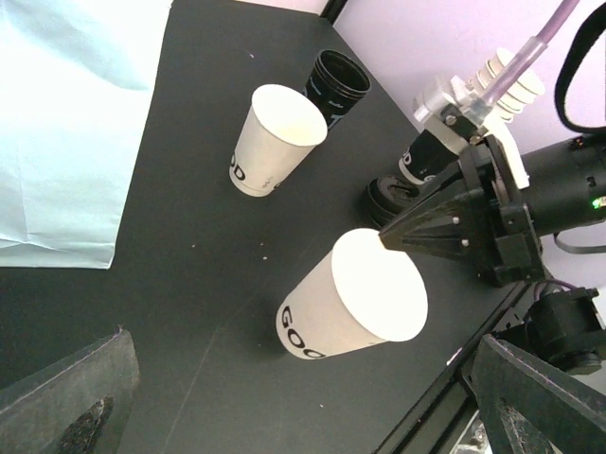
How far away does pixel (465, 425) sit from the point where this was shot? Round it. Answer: It's roughly 43 centimeters from the lens.
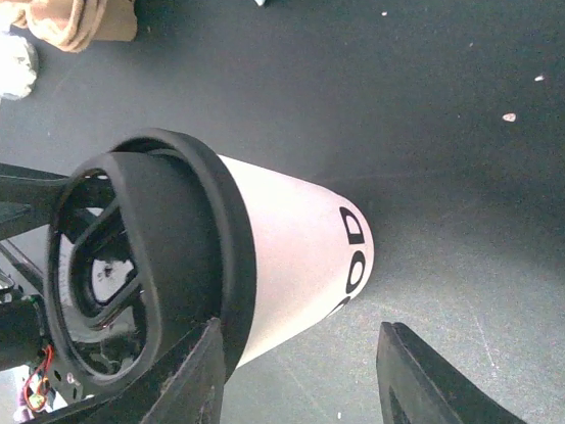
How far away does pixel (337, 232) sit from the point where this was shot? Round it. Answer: It's roughly 16 centimeters from the lens.
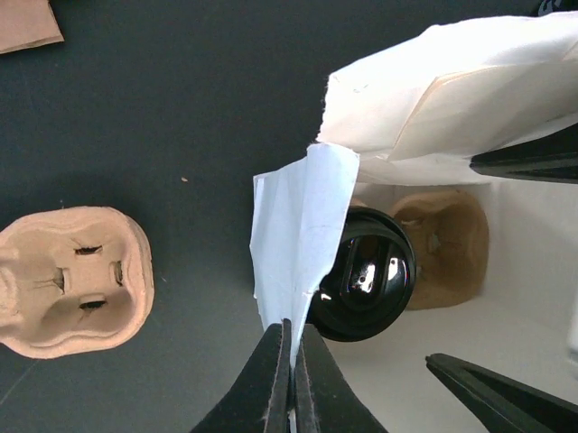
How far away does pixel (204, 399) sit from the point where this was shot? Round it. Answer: It's roughly 32 centimeters from the lens.
